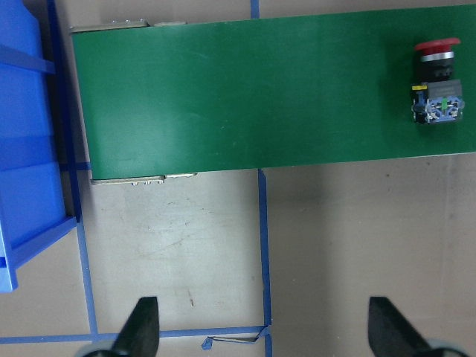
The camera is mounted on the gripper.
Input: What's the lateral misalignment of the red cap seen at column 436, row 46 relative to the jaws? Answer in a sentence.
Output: To be in line with the red cap seen at column 436, row 46, the fingertips should slide 7.0 inches right.
